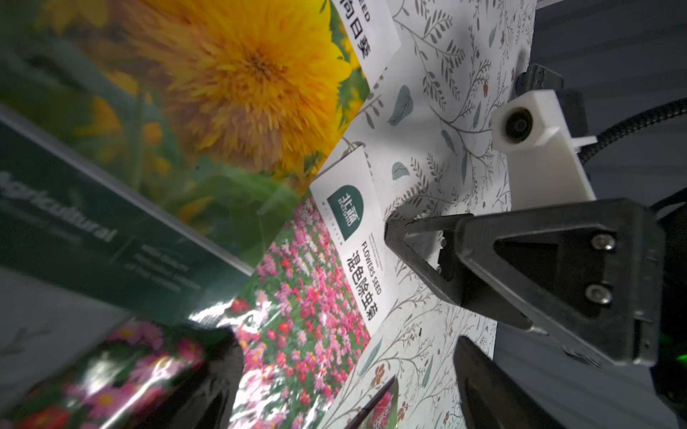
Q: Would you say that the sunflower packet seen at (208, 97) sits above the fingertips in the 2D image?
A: Yes.
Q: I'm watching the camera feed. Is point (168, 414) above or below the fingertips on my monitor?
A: In the 2D image, point (168, 414) is below the fingertips.
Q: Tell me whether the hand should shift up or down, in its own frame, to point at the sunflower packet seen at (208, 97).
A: Move the gripper up.
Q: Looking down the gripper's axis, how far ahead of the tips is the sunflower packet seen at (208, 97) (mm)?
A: About 23mm.
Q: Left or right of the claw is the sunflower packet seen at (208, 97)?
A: Hmm, left.
